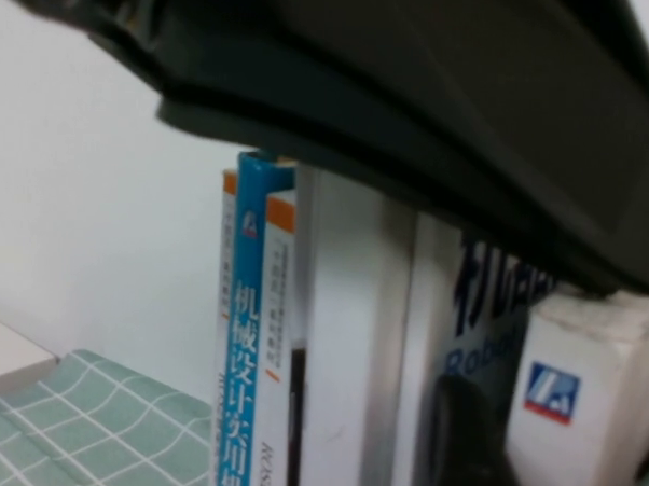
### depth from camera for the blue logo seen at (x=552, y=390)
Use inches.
It's 3.6 in away.

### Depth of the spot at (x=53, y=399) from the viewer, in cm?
It's about 59.6 cm away.

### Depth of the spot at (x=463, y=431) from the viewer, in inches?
3.6 in, roughly.

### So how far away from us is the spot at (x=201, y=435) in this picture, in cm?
53.6 cm from the camera.

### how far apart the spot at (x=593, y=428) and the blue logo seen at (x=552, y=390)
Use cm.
The distance is about 0.7 cm.

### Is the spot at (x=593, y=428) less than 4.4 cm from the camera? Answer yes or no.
No.

